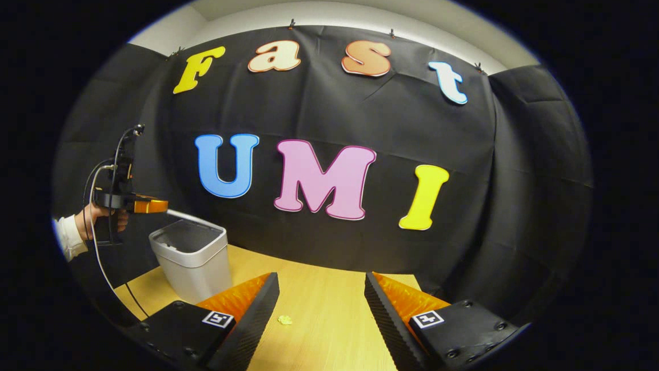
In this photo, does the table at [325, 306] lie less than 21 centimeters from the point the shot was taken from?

No.

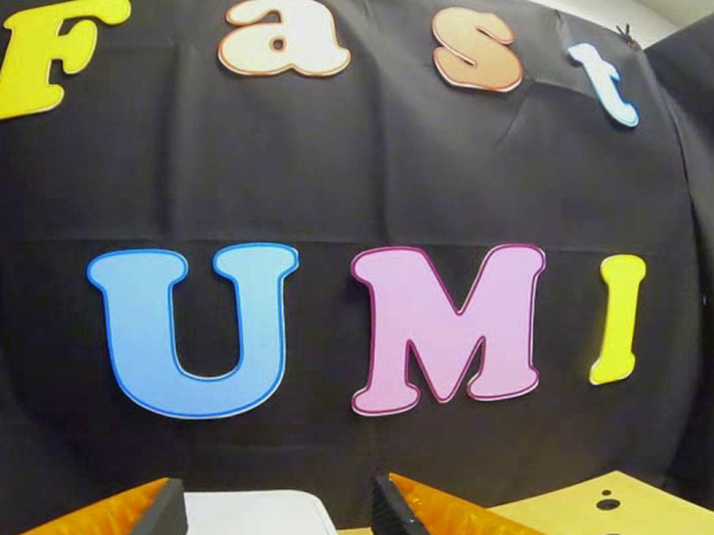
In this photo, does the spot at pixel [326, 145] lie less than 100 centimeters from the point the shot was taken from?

Yes.

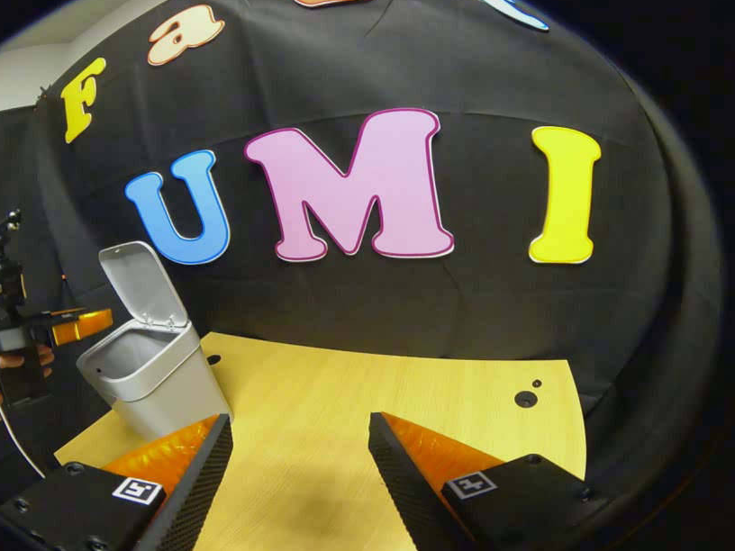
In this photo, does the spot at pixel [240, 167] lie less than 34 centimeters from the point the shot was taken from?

No.

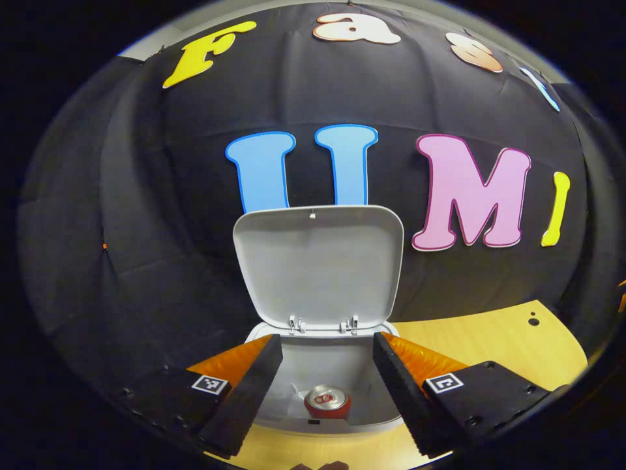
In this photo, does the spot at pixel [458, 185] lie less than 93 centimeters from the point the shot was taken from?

Yes.

